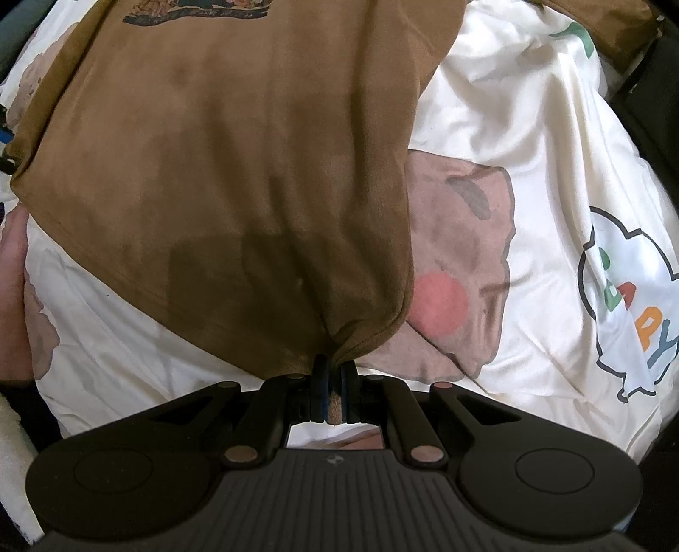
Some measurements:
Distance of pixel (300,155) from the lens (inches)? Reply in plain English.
Around 5.8 inches.

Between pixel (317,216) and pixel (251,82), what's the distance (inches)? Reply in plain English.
Around 3.4 inches, point to point.

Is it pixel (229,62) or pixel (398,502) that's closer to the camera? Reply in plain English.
It looks like pixel (398,502) is nearer.

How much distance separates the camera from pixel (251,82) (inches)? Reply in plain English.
About 5.6 inches from the camera.

